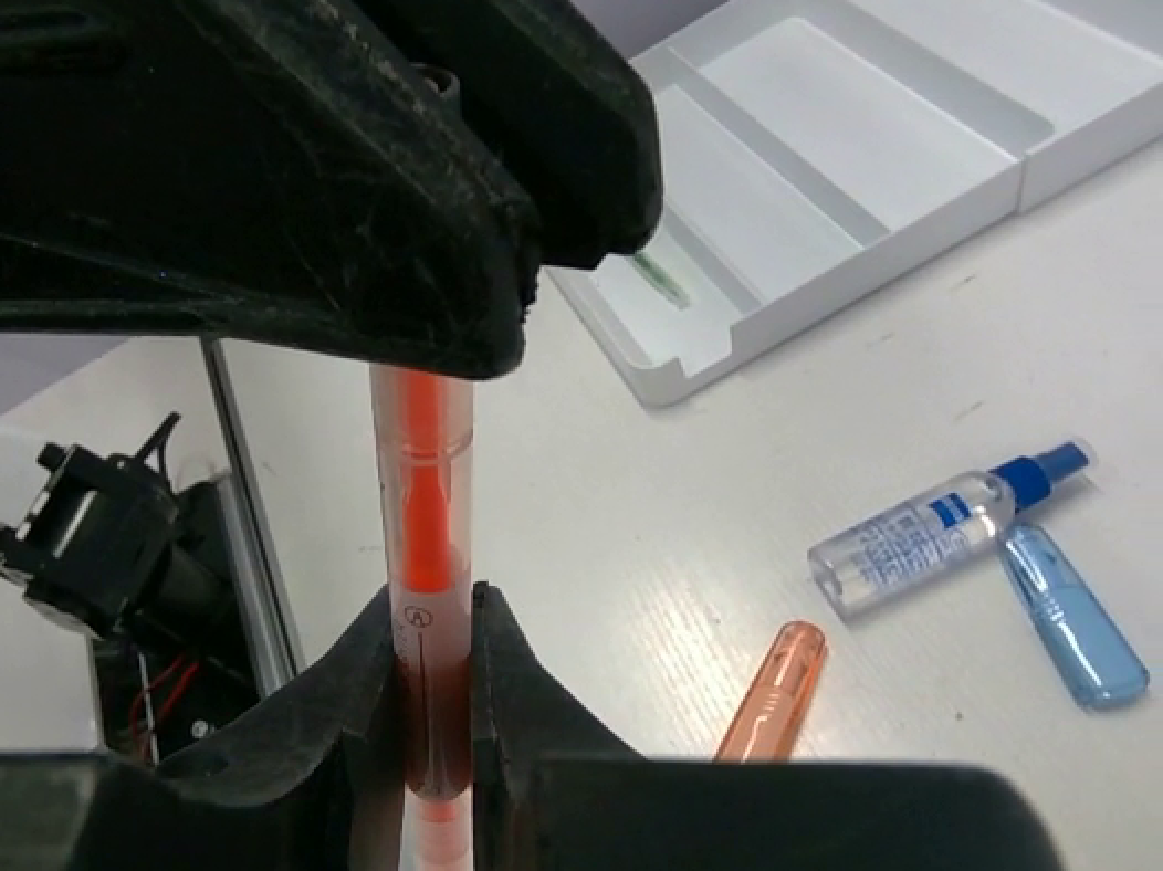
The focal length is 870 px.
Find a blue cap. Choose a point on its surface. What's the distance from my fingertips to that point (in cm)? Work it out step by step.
Where the fingertips would meet: pixel (440, 605), depth ≈ 14.9 cm
Blue cap: pixel (1033, 478), depth ≈ 38.7 cm
Ahead = object depth - fingertip depth = 38.7 - 14.9 = 23.8 cm
Right of the fingertips ≈ 25.7 cm
Down from the fingertips ≈ -2.6 cm
Straight-line distance = sqrt(ahead^2 + right^2 + down^2) = sqrt(23.8^2 + 25.7^2 + (-2.6)^2) = 35.1 cm
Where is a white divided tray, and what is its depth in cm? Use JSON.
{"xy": [856, 118], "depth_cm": 56.3}
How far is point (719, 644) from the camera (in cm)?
42.1
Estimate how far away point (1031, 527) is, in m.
0.39
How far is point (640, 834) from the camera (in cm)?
3.2
